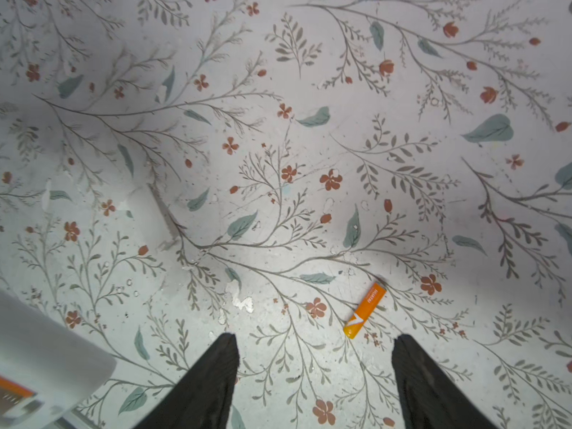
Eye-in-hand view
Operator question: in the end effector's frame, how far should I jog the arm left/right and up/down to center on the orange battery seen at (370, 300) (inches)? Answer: Right 1.6 inches, down 1.9 inches.
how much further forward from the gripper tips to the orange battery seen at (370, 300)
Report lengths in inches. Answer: Approximately 2.7 inches.
